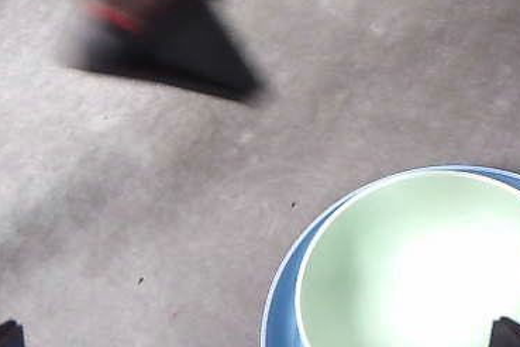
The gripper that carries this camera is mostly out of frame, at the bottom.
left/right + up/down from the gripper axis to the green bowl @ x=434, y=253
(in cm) right 10.4 cm, down 10.0 cm
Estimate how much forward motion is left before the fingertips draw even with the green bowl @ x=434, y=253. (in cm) approximately 23.0 cm
